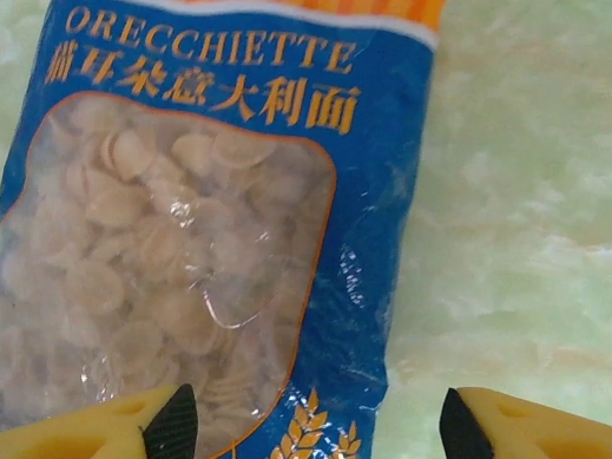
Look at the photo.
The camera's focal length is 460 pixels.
From the blue-orange bag at x=209, y=238 to point x=578, y=35 it is 7.1 in.
The blue-orange bag at x=209, y=238 is at a depth of 6.3 in.
In terms of distance to the camera, between point x=495, y=97 and point x=122, y=230 the larger belongs to point x=495, y=97.
Out of point x=377, y=188 and point x=578, y=35, the one further from the camera is point x=578, y=35.
From point x=122, y=230 to point x=77, y=11 it is 3.6 in.
